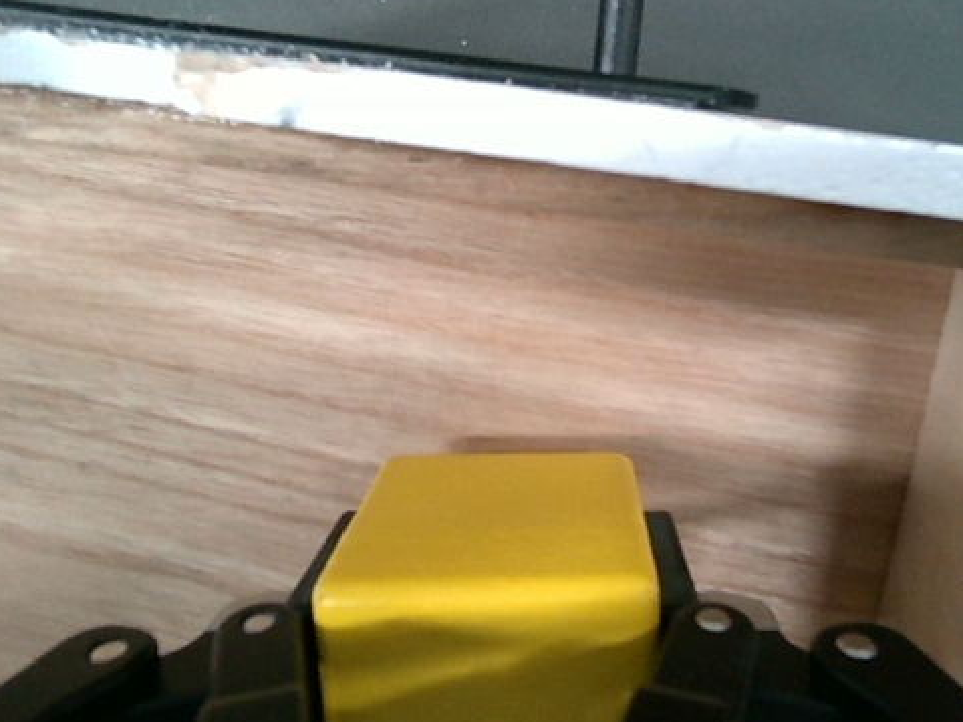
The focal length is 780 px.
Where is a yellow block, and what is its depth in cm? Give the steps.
Position in the image: (484, 597)
Opposite edges: (315, 611), (657, 611)
Size in pixels = 657 - 315 = 342 px
Real size ~ 4.8 cm
Distance from the camera = focal length * real size / size in pixels = 780 * 4.8 / 342 = 10.9 cm
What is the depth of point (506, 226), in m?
0.16
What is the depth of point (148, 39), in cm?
9.8
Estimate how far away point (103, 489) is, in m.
0.18
